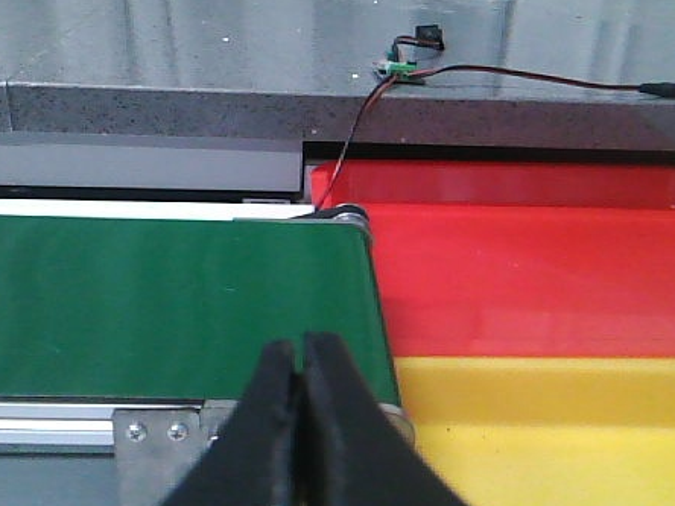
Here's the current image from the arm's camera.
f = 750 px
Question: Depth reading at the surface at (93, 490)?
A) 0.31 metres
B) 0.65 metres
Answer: A

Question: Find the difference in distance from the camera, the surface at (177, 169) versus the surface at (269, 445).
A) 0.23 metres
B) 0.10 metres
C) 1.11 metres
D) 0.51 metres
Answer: D

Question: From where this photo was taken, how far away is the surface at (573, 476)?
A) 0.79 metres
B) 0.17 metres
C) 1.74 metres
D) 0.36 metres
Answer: D

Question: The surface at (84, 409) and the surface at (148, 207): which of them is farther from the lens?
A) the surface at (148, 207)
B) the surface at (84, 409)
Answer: A

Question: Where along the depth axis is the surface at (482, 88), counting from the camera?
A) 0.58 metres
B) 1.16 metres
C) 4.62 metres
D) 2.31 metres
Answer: A

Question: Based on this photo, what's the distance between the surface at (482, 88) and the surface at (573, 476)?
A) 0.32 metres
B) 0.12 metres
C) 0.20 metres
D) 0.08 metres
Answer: A

